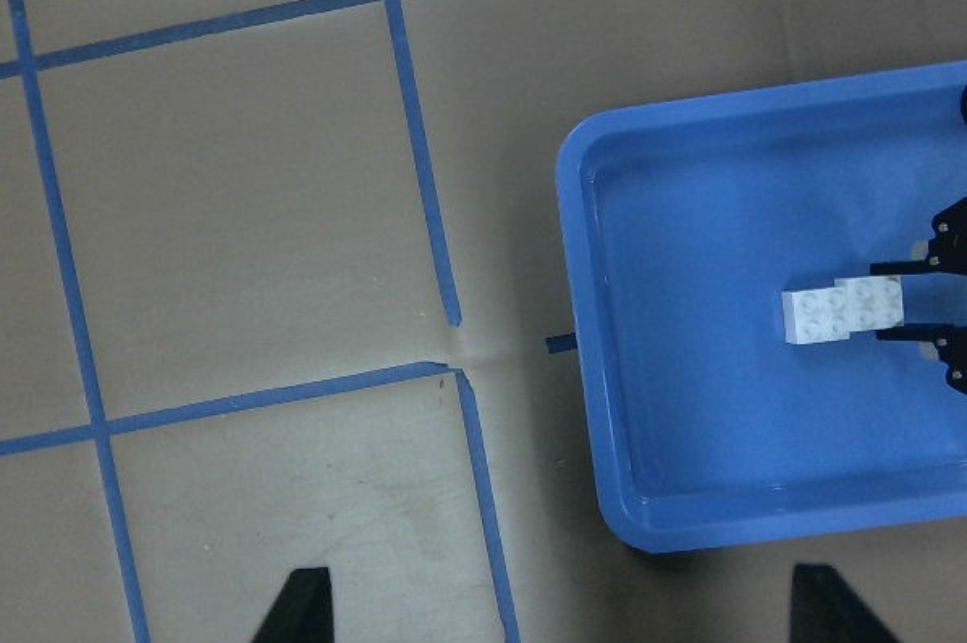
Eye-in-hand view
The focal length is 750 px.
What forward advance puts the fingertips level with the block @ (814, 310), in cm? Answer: 29.6
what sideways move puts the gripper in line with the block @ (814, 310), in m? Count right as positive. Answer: 0.170
